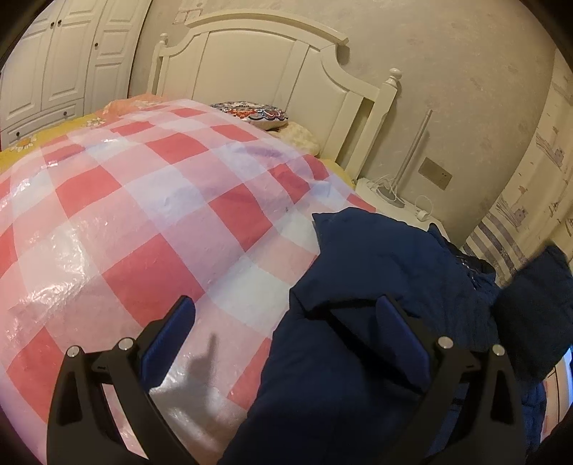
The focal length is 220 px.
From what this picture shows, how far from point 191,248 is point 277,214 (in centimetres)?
12.1

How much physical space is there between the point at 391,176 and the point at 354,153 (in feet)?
0.73

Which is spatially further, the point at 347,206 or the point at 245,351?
the point at 347,206

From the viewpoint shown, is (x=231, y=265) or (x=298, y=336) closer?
(x=298, y=336)

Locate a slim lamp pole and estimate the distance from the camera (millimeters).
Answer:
(411, 150), 860 millimeters

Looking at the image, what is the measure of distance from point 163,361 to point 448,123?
3.929ft

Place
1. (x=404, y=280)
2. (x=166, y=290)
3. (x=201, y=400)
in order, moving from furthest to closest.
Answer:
1. (x=404, y=280)
2. (x=166, y=290)
3. (x=201, y=400)

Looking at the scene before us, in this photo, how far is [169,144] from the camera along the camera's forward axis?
212 millimetres

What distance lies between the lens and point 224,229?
0.19 metres

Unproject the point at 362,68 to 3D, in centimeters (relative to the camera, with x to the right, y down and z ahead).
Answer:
(35.6, -77.9, 76.5)

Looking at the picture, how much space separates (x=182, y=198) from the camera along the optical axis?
17.3 cm

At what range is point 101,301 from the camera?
0.10 m

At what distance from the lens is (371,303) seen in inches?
5.52

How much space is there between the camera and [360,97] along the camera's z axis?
80.9 centimetres

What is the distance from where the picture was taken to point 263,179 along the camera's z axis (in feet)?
0.86

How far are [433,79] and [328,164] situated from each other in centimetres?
69.9

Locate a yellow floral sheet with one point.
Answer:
(47, 138)

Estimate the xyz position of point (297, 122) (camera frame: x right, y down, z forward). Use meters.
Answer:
(0.057, -0.555, 0.987)

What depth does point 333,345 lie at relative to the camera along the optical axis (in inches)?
5.28
